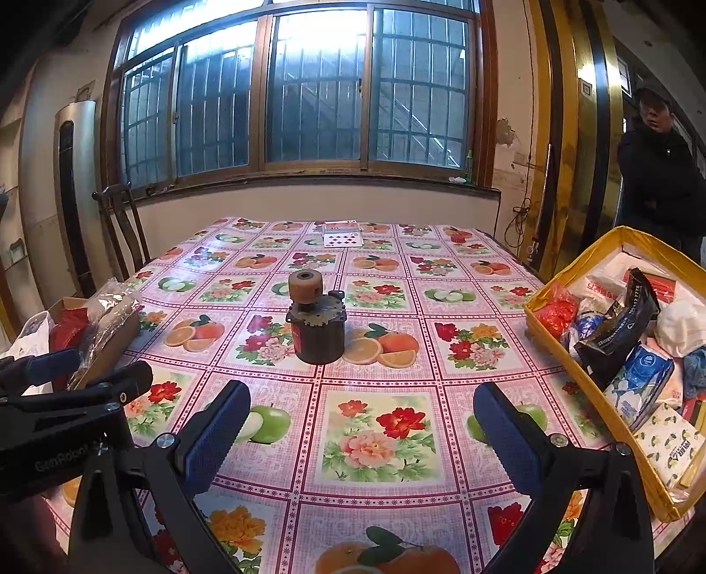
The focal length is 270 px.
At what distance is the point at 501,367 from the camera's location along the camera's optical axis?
27.3 cm

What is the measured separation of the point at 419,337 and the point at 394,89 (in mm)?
1606

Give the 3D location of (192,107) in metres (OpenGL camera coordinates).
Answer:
(-1.134, 1.323, -1.204)

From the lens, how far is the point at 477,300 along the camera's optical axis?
40.5cm

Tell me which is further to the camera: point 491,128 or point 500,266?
point 491,128

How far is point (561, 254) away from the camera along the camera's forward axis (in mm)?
1134

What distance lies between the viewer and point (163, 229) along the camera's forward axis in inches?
54.85

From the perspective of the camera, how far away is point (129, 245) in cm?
100.1

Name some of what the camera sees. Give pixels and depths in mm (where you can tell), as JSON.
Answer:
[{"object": "tan cap", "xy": [305, 288], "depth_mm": 246}, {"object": "brown cardboard box", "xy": [114, 343]}, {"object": "black foil pouch", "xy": [618, 329]}, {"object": "red crinkly bag", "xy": [558, 311], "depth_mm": 251}]

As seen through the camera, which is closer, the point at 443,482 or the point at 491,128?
the point at 443,482

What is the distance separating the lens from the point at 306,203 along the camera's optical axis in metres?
1.37

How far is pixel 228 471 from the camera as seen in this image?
16.0 cm

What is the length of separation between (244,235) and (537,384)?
2.340 feet

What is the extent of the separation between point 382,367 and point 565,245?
1.39 meters

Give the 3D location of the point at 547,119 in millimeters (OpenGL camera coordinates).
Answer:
(1034, 1019, -964)

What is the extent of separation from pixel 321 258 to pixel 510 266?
0.40m

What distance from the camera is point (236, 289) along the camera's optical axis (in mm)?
417

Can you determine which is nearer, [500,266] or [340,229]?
[500,266]
